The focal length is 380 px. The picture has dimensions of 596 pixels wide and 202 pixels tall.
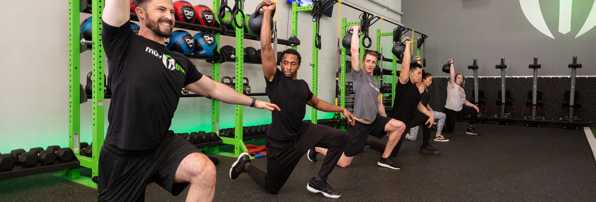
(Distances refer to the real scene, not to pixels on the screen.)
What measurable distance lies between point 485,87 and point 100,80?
7.83 metres

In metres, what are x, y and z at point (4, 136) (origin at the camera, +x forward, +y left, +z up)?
(2.93, 2.29, -0.28)

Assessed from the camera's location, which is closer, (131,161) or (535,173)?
(131,161)

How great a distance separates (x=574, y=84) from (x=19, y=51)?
27.0 feet

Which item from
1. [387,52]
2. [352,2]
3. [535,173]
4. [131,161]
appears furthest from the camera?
[387,52]

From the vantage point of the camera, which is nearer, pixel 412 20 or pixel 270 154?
pixel 270 154

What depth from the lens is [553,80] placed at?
299 inches

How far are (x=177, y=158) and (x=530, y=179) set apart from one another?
3.00m

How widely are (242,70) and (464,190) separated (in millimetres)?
2277

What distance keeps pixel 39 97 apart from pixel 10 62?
0.36 metres

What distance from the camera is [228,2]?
14.8 feet

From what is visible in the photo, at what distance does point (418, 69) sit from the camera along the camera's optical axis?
13.5ft

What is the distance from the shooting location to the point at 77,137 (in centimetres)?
294

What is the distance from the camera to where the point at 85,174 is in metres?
3.09

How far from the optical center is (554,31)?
7.59m

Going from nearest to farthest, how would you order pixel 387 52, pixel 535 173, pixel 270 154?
pixel 270 154, pixel 535 173, pixel 387 52

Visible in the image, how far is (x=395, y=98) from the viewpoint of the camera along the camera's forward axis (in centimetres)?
395

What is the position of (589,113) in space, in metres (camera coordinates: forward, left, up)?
(7.25, -5.62, -0.25)

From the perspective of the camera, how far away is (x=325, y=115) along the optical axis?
21.6 feet

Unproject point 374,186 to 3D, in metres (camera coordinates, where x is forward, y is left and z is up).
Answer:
(2.85, -0.58, -0.65)

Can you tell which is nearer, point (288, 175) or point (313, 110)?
point (288, 175)

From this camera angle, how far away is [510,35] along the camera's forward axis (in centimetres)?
803

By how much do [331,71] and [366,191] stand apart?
4.10 meters
